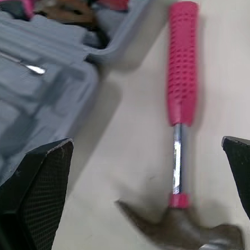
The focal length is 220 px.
Q1. At what distance from the camera does the hammer located at column 179, row 112 appear?
A: 147 mm
B: 96 mm
C: 225 mm
D: 344 mm
A1. A

Q2. Are the camera and the point at column 120, row 121 separated by more than 200 mm?
A: No
B: Yes
A2. A

Q3. Determine whether the point at column 46, row 154 is positioned at a distance of less than 41 mm from the camera.
A: Yes
B: No
A3. B

